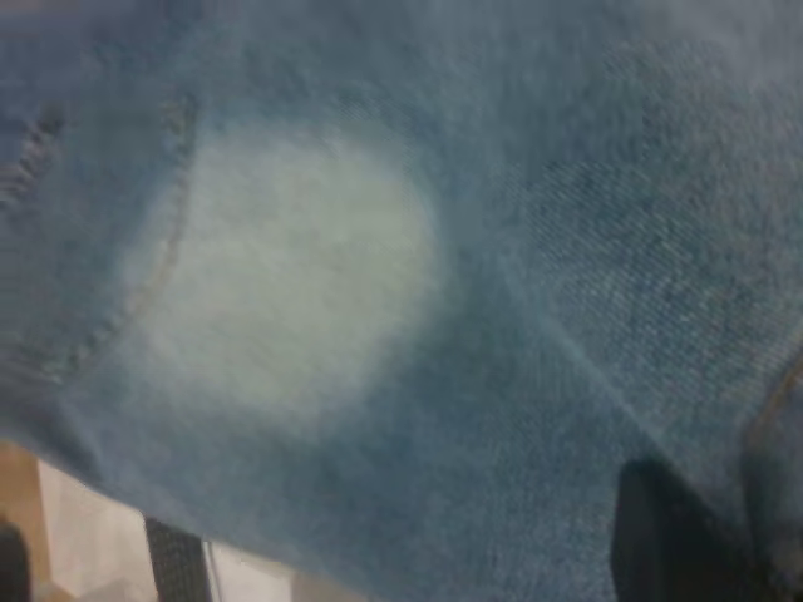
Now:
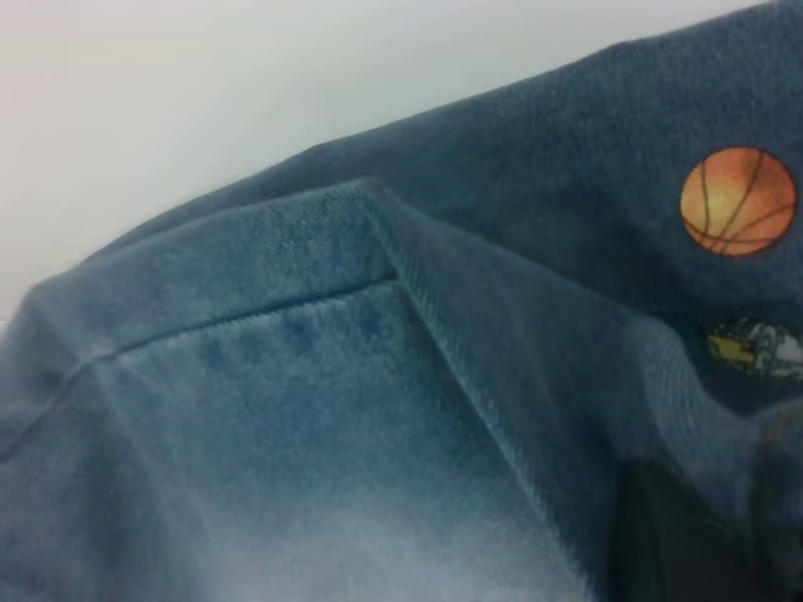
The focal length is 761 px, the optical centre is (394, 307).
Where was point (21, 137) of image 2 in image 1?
out of view
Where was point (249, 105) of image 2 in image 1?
out of view
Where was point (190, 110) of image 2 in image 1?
out of view
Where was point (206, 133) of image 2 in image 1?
out of view
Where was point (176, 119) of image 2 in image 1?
out of view
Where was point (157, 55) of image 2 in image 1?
out of view
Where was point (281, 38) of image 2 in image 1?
out of view
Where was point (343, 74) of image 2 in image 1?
out of view
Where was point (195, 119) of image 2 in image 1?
out of view
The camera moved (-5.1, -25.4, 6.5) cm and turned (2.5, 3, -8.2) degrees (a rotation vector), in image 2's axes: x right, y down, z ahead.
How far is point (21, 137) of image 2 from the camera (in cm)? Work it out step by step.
Match in image 1: out of view, so can't triangulate
Estimated depth ≈ 45.5 cm
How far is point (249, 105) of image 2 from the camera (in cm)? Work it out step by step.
Match in image 1: out of view, so can't triangulate
Estimated depth ≈ 34.1 cm
